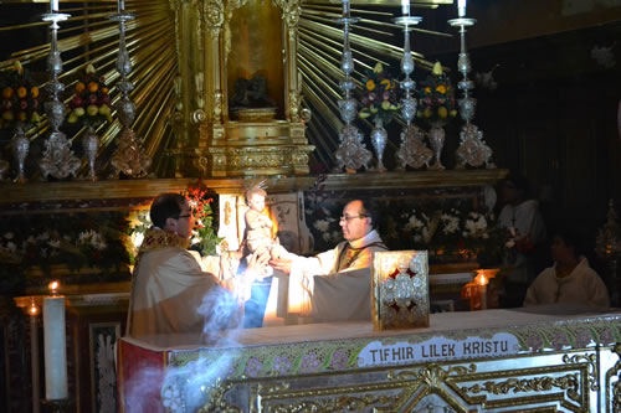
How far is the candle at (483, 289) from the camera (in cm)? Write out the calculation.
Endpoints: (479, 270), (486, 309)
True size ≈ 32.2 cm
Size in the image = sqrt((486 - 479)^2 + (309 - 270)^2) = 40 px
Focal length ≈ 1120 px
Distance from the camera = focal length * true size / size in the image = 1120 * 32.2 / 40 = 901.6 cm
